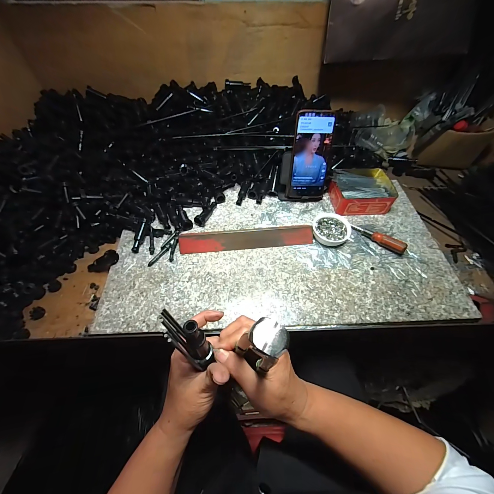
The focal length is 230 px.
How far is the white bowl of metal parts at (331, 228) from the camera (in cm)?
46.6
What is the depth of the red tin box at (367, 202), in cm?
52.2
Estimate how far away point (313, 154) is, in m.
0.473
